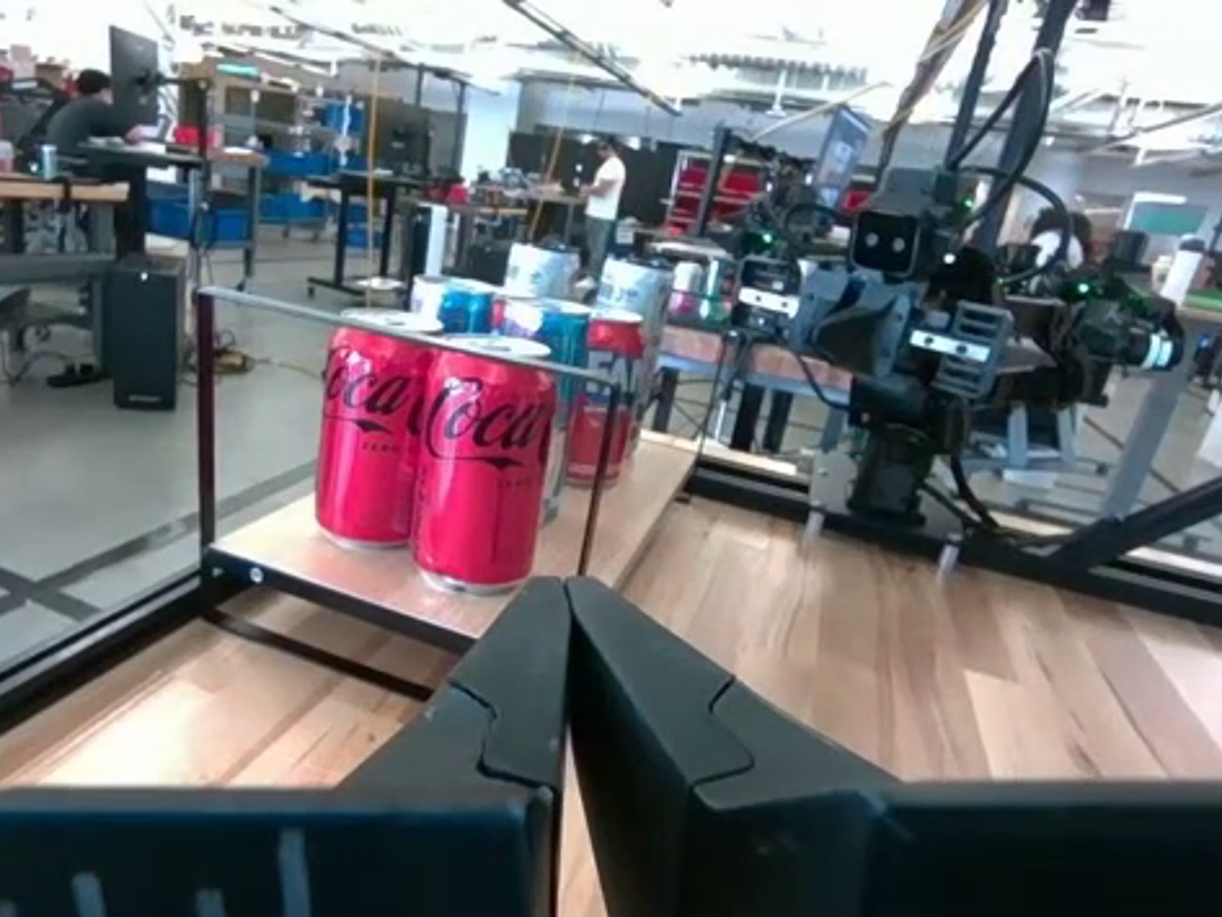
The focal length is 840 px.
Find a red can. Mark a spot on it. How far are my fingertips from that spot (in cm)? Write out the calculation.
Where the fingertips would meet: at (568, 618), depth ≈ 11.0 cm
Red can: at (378, 362), depth ≈ 42.6 cm
Ahead = object depth - fingertip depth = 42.6 - 11.0 = 31.6 cm
Right of the fingertips ≈ -6.7 cm
Down from the fingertips ≈ -7.4 cm
Distance = sqrt(ahead^2 + right^2 + down^2) = sqrt(31.6^2 + (-6.7)^2 + (-7.4)^2) = 33.1 cm
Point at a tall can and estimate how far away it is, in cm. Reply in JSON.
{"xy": [616, 324], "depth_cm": 56.7}
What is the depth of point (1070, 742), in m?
0.46
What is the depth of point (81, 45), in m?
3.57
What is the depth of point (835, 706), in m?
0.46
